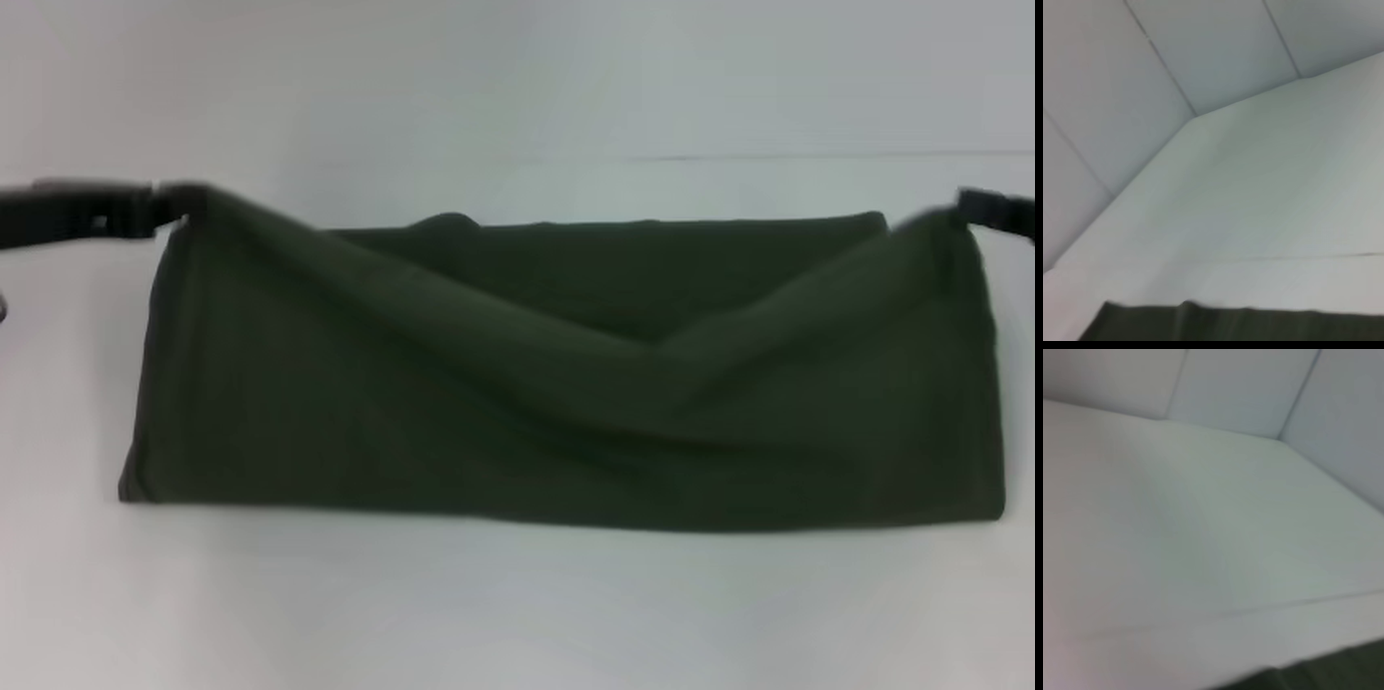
Depth estimate for the shirt @ (1359,664), please. (in mm)
Answer:
473
Depth estimate for the surface at (1170,445), please. (in mm)
Answer:
862
Depth estimate for the surface at (1094,653), please. (in mm)
Answer:
358
